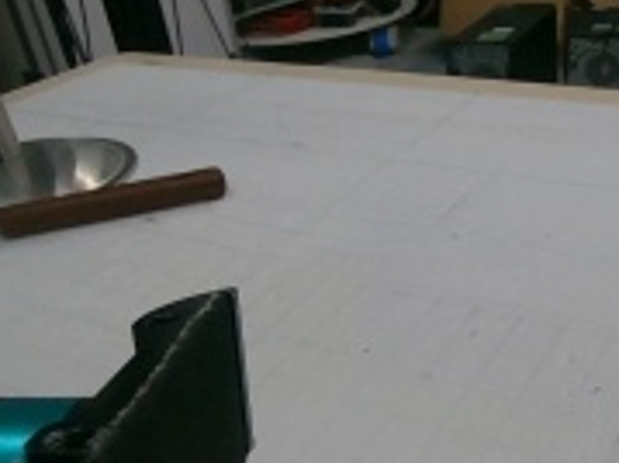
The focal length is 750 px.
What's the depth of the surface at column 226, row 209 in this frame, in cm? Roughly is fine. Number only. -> 45
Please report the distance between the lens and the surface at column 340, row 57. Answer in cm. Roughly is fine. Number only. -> 331
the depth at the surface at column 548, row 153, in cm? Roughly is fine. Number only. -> 45
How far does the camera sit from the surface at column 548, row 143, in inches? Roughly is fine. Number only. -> 18
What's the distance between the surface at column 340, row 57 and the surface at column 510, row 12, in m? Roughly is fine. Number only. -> 1.37
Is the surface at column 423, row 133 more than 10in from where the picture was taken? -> Yes.
